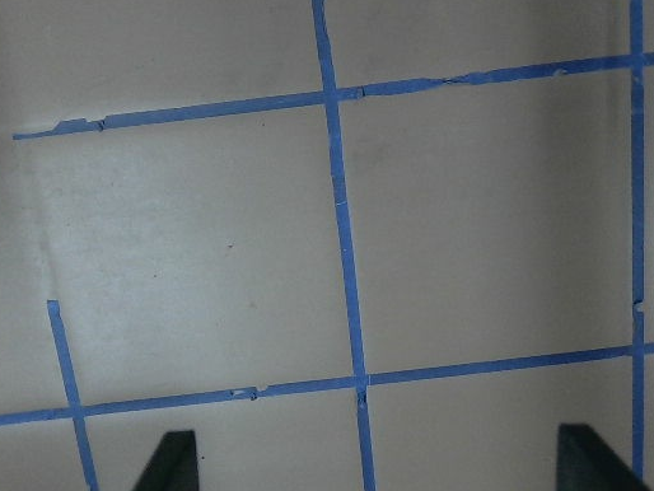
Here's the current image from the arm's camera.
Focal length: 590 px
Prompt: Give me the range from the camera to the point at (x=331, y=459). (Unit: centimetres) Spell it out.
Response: fifty-three centimetres

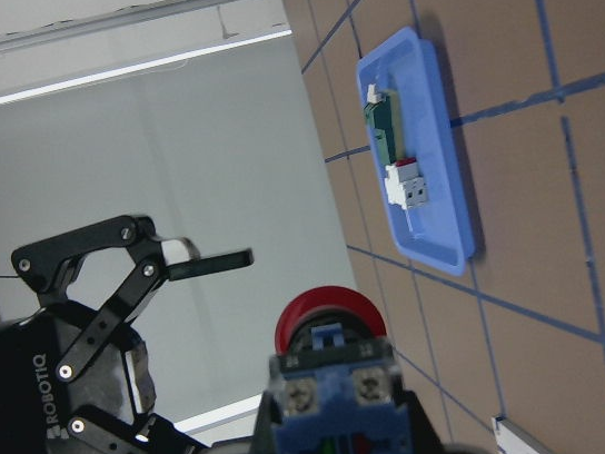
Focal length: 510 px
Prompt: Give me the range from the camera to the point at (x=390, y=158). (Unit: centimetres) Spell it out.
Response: eighty-four centimetres

